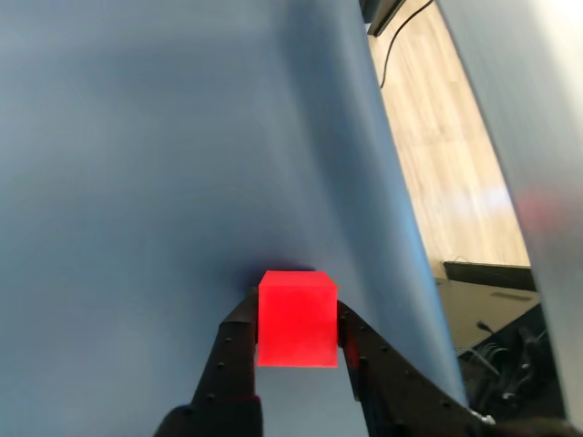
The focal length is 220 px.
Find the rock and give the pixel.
No rock in this image.
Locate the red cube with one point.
<296, 319>
